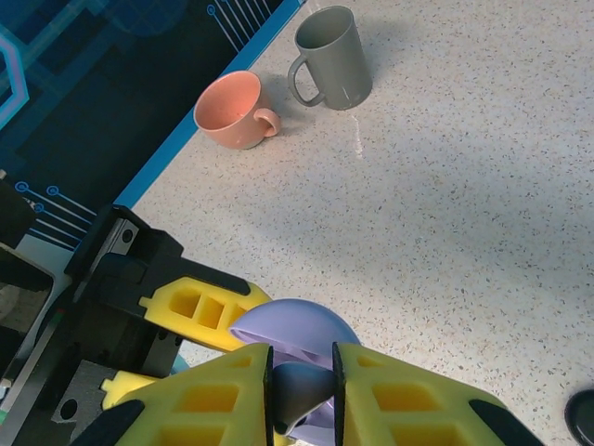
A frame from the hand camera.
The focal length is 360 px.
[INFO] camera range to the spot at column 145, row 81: 64 cm
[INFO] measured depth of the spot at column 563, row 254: 35 cm
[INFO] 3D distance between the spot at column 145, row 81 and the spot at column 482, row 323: 64 cm
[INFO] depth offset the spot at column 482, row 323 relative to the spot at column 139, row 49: -27 cm
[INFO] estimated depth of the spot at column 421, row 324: 37 cm
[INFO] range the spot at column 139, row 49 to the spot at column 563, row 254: 68 cm
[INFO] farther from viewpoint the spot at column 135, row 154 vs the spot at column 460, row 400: the spot at column 135, row 154
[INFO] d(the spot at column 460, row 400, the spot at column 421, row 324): 33 cm
